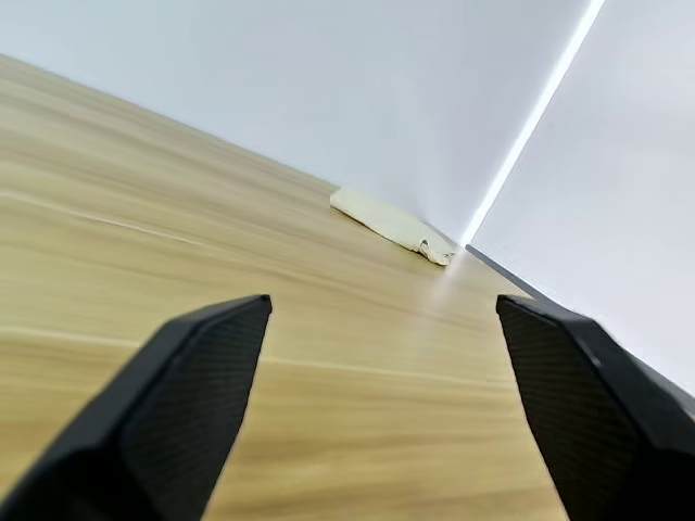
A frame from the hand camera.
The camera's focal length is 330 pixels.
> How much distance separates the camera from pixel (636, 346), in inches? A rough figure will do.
24in from the camera.
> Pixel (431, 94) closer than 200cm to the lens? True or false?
true
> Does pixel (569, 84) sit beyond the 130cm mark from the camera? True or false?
false
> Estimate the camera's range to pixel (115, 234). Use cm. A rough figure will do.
It's 23cm away.
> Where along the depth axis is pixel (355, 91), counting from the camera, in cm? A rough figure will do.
Pixel (355, 91) sits about 68cm away.
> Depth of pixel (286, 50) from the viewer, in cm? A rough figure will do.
The camera is 60cm from pixel (286, 50).
